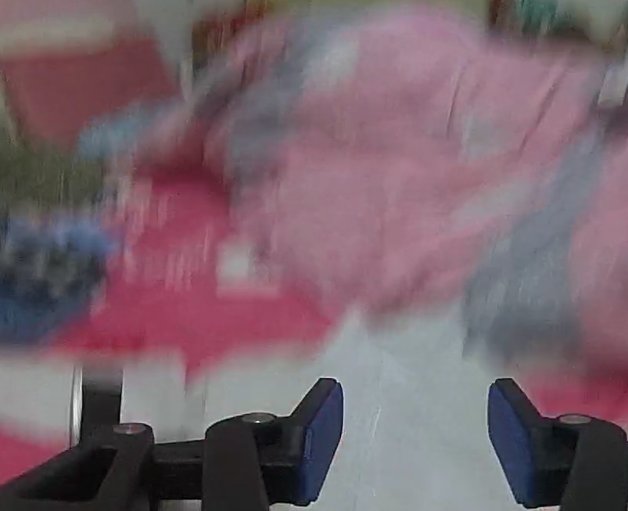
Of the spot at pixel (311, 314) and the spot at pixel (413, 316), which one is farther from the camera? spot at pixel (311, 314)
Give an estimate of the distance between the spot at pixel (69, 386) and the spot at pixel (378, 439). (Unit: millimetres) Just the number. 371
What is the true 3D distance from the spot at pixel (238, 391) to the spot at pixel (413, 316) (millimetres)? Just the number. 215
